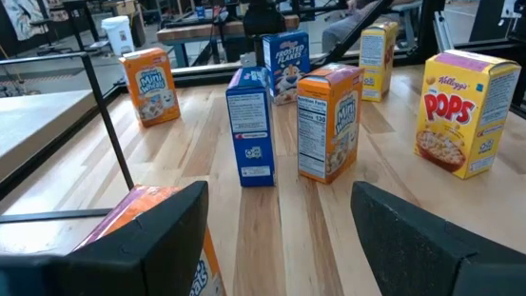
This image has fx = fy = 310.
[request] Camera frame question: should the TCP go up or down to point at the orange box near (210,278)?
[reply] down
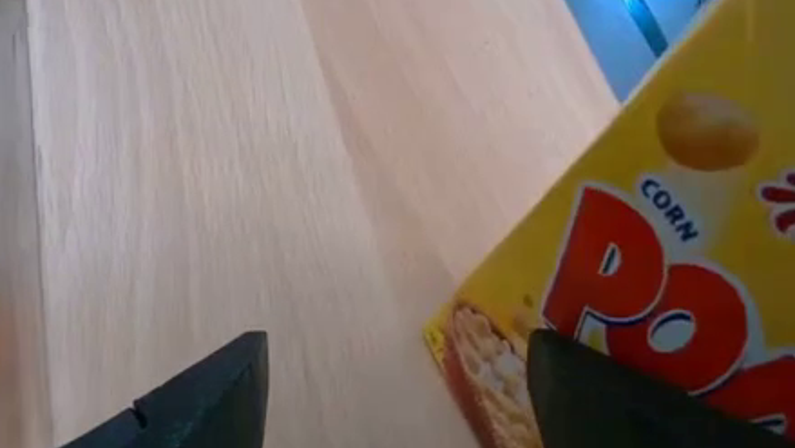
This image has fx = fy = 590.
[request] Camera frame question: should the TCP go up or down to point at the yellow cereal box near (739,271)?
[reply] up
